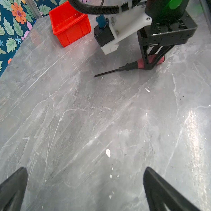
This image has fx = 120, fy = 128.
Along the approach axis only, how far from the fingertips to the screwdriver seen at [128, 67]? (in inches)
Approximately 9.0 in.
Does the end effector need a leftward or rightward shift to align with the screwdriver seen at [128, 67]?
Right, I think.
